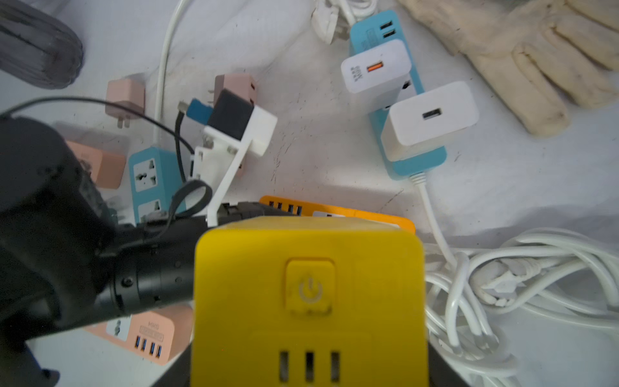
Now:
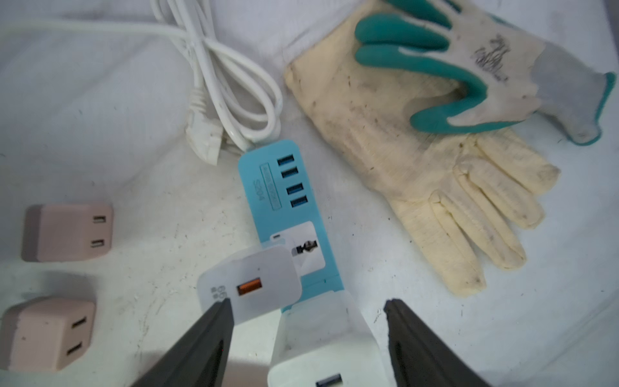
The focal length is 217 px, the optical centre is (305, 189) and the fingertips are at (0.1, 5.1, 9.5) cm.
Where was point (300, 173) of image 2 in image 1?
[397, 33]
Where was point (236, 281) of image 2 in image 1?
[366, 63]
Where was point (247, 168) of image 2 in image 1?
[356, 33]
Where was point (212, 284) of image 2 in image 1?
[351, 65]
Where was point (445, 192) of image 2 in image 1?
[529, 42]
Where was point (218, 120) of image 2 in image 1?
[334, 5]
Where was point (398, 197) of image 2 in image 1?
[482, 52]
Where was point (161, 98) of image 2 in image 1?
[288, 8]
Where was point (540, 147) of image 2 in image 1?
out of view
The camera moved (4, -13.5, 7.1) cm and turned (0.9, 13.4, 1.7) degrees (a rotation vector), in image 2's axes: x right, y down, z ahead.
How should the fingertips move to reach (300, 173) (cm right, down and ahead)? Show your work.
Match in image 1: (397, 33)
Lens distortion: small, but non-square pixels can throw off triangulation
Estimated depth ≈ 16.7 cm
Right of the camera = (x − centre x) × depth / focal length = (300 − 305) × 16.7 / 217 = -0.4 cm
Down from the camera = (y − centre y) × depth / focal length = (173 − 189) × 16.7 / 217 = -1.2 cm
From the fingertips = (right, down, depth) − fingertips = (-0.4, -1.2, 16.7) − (0.1, 5.1, 9.5) = (-0.5, -6.3, 7.2) cm
Between the fingers? no
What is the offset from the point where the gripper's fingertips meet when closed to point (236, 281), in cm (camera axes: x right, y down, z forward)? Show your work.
Match in image 1: (366, 63)
Lens distortion: small, but non-square pixels can throw off triangulation
Estimated depth ≈ 11.0 cm
Right of the camera ≈ -3.5 cm
Down from the camera ≈ 4.3 cm
From the fingertips = (right, down, depth) − fingertips = (-3.5, 4.3, 11.0) − (0.1, 5.1, 9.5) = (-3.6, -0.8, 1.5) cm
Between the fingers? no
